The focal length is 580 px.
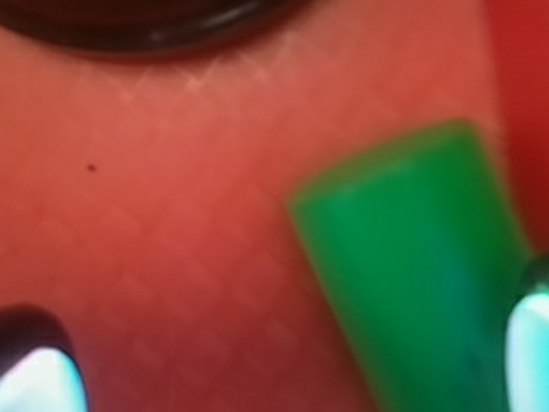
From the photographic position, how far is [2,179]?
98 mm

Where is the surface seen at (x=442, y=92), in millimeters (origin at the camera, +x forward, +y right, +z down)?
(96, 29, -19)

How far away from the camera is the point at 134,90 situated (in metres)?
0.097

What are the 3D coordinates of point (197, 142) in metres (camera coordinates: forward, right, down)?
(0.098, -0.013, -0.010)

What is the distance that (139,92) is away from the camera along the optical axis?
0.097 meters

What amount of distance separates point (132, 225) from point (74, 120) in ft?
0.066

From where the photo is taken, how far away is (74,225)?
0.325 ft

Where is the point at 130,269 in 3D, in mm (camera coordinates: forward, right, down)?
(100, -24, 11)

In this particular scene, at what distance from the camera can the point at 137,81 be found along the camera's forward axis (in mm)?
96

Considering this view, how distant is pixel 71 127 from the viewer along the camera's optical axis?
0.097 meters

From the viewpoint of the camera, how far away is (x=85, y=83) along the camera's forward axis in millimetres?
96

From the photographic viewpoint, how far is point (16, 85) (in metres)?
0.096

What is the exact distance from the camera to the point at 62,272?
10.0 cm
